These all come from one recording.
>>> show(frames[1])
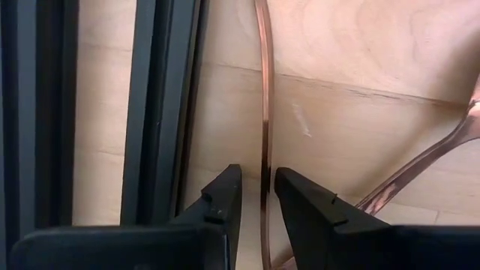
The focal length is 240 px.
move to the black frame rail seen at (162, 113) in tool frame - 3.8 cm left; 3.4 cm up; 1.4 cm back
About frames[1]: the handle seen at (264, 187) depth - 10.2 cm
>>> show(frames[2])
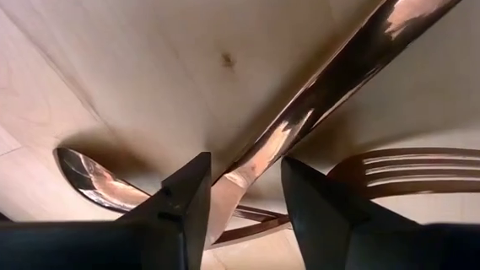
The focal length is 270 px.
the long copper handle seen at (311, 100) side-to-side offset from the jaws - 1.6 cm right
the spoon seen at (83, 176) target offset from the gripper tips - 7.4 cm left; 0.8 cm down; 0.8 cm forward
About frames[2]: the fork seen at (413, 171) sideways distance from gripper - 5.3 cm right
